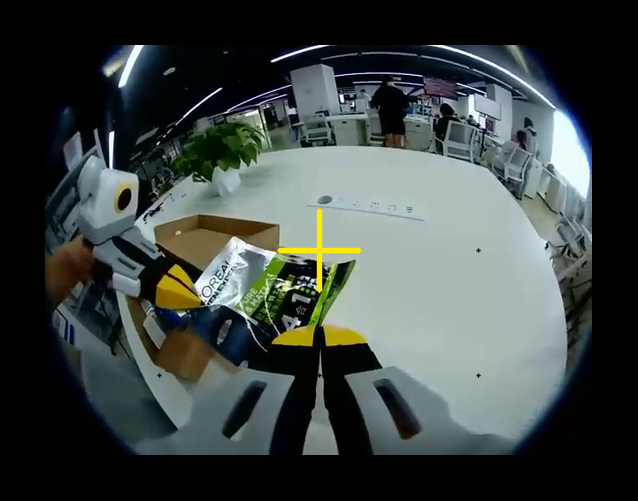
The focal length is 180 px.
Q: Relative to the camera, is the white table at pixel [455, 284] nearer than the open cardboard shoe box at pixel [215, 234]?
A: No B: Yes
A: B
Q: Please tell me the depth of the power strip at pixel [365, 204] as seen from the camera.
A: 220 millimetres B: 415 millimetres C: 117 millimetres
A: B
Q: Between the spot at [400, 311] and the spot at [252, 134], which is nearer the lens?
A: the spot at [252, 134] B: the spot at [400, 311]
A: B
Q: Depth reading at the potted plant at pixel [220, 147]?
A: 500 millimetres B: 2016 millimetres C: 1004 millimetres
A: A
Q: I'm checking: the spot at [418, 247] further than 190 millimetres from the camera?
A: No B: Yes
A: B
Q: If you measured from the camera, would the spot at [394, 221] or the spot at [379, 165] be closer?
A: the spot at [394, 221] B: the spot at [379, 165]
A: A
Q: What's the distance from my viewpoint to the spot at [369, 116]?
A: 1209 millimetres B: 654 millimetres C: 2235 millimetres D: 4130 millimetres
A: C
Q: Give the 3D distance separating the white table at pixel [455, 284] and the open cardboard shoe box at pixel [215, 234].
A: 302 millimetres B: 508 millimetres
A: B
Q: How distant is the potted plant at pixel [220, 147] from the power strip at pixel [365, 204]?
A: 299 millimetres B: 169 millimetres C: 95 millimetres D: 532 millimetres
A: D
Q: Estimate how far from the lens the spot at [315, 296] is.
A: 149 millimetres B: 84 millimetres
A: A
